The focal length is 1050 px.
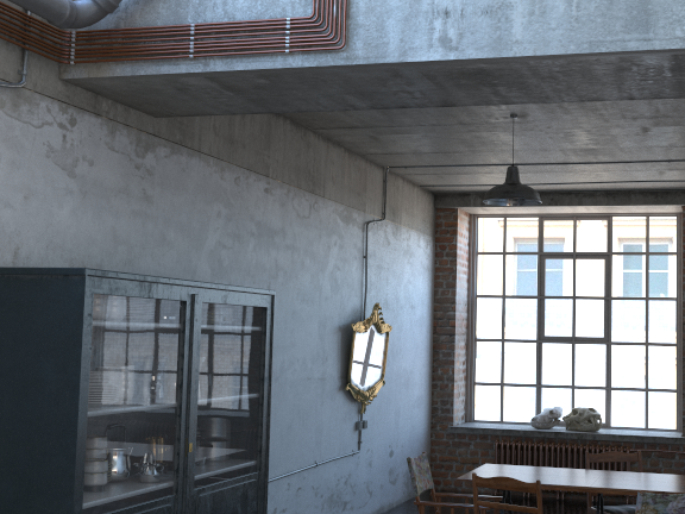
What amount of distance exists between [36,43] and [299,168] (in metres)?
3.89

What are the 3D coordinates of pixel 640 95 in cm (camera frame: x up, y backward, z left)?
(94, -604, -174)

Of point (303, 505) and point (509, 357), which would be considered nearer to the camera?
point (303, 505)

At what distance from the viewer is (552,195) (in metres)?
13.4

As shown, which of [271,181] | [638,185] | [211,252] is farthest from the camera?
[638,185]

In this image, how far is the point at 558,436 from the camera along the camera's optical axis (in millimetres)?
13181

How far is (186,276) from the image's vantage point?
767cm

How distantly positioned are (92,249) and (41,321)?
1.12 meters

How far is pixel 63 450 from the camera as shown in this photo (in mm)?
5415

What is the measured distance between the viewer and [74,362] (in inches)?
214

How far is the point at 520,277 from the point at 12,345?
9741 mm

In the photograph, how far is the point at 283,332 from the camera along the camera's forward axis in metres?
9.31

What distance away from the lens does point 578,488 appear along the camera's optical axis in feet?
25.8

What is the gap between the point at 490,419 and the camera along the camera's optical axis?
14376mm

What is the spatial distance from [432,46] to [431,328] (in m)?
8.66

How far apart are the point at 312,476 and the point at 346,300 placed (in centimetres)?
185

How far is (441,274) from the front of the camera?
1397 cm

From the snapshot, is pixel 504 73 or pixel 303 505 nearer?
pixel 504 73

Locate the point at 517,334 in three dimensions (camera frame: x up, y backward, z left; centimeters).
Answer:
(-107, -1434, -240)

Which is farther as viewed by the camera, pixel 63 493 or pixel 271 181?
pixel 271 181

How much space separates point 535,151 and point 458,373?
430 centimetres

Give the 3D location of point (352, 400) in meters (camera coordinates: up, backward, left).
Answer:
(-1.49, -10.99, -0.11)

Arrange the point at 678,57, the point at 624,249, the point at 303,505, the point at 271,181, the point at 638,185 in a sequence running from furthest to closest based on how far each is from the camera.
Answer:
the point at 624,249 → the point at 638,185 → the point at 303,505 → the point at 271,181 → the point at 678,57
